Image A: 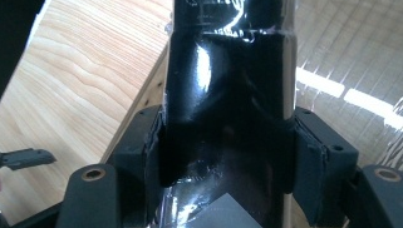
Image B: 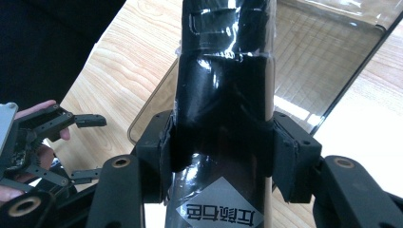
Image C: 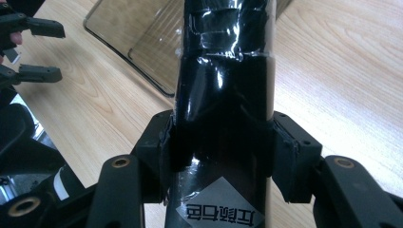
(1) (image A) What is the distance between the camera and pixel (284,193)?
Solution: 0.081 metres
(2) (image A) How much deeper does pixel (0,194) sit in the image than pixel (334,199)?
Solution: 0.280 metres
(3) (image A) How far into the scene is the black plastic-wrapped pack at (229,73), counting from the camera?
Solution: 0.075 metres
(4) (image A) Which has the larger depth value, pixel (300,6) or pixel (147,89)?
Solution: pixel (300,6)
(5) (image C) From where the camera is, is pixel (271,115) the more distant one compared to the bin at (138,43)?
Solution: no
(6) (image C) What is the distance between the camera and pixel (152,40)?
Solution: 0.286 metres
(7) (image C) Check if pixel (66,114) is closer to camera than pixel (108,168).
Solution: no
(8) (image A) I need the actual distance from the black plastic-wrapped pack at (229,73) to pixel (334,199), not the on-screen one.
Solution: 0.044 metres
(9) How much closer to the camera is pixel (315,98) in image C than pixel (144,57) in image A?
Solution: 0.074 metres
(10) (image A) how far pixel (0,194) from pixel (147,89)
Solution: 0.302 metres
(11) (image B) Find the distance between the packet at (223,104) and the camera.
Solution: 0.076 metres
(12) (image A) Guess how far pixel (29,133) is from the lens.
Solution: 0.342 metres
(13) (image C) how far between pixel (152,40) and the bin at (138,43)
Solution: 0.023 metres
